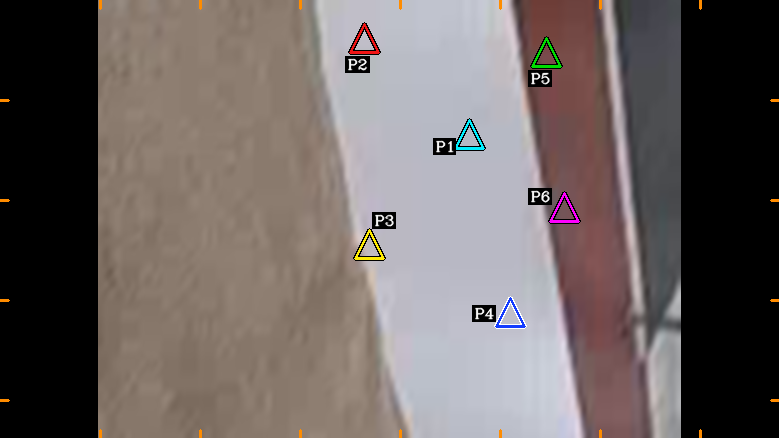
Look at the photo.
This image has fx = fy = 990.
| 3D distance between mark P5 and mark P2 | 245 cm |
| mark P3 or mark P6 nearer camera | mark P3 |
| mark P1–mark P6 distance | 255 cm |
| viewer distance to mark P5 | 279 cm |
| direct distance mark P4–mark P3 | 16 cm |
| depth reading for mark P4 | 56 cm |
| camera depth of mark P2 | 41 cm |
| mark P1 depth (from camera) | 50 cm |
